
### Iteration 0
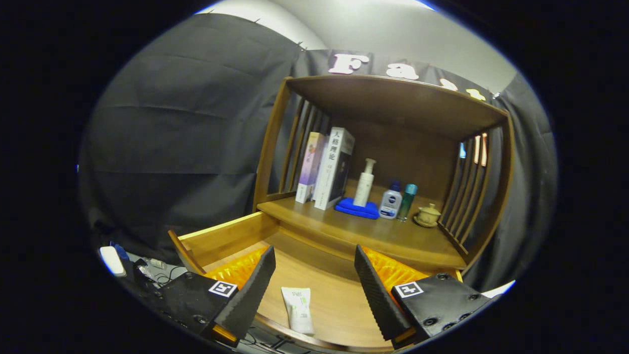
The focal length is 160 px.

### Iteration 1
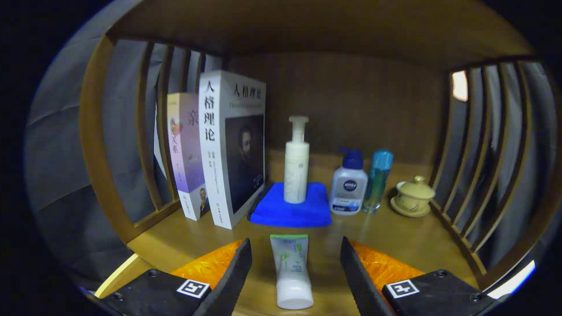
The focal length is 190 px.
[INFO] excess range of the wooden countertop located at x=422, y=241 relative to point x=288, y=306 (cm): 9.0
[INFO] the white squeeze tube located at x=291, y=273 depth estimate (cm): 15.2
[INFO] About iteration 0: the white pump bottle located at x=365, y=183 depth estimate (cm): 51.3
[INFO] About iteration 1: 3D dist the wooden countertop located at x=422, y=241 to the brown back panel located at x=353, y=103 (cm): 33.7
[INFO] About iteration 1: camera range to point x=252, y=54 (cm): 39.1
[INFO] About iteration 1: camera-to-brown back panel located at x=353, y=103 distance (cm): 36.5
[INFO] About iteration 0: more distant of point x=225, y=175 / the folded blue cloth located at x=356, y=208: point x=225, y=175
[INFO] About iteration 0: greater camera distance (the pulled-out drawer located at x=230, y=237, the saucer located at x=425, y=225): saucer
